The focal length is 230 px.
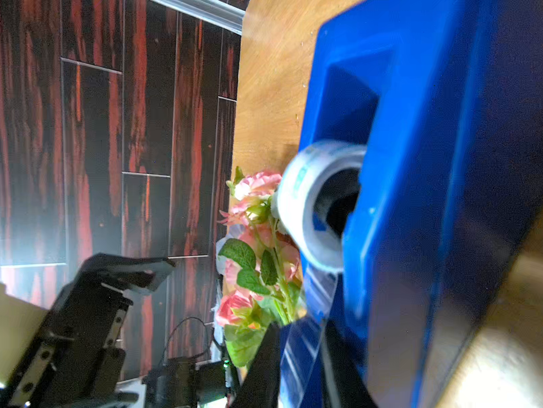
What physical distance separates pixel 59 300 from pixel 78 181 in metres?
0.537

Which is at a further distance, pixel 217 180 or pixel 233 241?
pixel 217 180

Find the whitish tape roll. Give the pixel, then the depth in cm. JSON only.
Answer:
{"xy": [304, 197], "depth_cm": 6.2}

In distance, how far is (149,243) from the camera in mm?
719

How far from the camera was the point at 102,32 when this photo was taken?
0.578m

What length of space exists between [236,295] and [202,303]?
55.6 cm

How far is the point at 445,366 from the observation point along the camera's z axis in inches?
3.31

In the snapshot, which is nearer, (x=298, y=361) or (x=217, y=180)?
(x=298, y=361)

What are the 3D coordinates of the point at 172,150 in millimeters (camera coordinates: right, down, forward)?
(-279, -144, 682)

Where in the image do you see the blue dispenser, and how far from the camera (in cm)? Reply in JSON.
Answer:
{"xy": [424, 177], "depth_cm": 4.6}

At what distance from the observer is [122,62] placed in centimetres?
60.2

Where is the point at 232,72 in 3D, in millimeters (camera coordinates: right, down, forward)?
(-111, -360, 682)

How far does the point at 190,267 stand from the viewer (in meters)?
0.777

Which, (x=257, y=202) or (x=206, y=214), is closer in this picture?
(x=257, y=202)

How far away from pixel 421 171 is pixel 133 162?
740mm

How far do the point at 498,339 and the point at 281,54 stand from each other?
0.325 m

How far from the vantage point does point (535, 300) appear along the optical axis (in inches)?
2.61

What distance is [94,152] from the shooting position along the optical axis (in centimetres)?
62.6

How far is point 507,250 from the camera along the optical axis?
6.7 cm
